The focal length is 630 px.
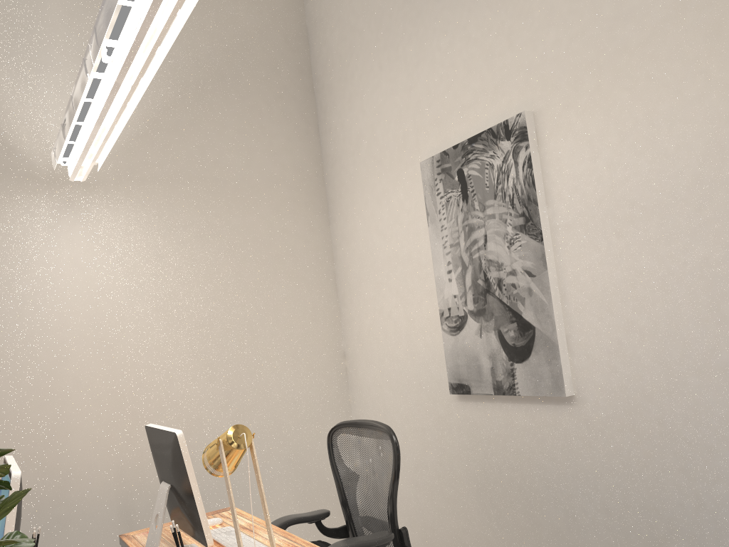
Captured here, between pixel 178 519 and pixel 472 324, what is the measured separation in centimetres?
151

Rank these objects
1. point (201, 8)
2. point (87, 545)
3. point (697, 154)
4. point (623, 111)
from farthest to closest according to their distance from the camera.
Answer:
point (201, 8), point (87, 545), point (623, 111), point (697, 154)

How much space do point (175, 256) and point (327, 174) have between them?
45.2 inches

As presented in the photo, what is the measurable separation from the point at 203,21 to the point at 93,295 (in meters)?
1.82

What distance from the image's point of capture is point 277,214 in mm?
3974

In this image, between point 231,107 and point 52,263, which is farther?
point 231,107

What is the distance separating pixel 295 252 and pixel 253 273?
0.32 meters

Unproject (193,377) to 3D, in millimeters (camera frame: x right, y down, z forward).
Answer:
(-962, 534, 3563)

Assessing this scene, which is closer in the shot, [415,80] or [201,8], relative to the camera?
[415,80]

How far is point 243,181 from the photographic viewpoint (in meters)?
3.88

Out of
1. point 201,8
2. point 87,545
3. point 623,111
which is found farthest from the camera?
point 201,8

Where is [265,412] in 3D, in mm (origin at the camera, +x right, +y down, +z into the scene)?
(-591, 770, 3756)

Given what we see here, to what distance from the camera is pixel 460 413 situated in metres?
3.15

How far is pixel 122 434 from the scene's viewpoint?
131 inches

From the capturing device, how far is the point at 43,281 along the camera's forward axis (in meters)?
3.23

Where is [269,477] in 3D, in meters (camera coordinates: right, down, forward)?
(-0.56, 1.14, 3.71)

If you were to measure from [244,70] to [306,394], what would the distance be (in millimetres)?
2069

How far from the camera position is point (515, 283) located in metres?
2.72

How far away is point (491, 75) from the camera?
284 cm

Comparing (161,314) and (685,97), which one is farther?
(161,314)

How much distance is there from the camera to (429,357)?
10.9ft

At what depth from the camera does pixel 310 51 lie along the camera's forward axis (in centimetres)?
426

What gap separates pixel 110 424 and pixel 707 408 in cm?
276
